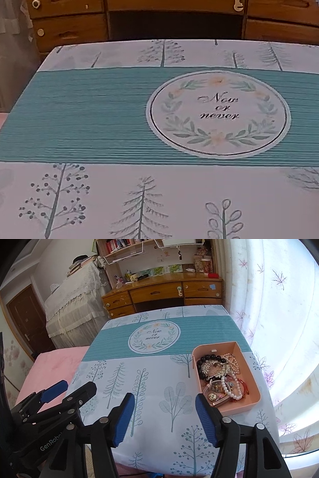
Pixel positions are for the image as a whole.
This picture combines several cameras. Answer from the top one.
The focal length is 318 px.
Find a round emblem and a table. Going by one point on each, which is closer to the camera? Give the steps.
Round emblem: at (218, 118), depth ≈ 43.5 cm
Table: at (162, 204), depth ≈ 33.4 cm
Comparison: 33.4 < 43.5
Answer: table
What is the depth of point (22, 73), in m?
1.167
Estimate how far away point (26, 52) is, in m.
1.141
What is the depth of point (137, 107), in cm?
44.9
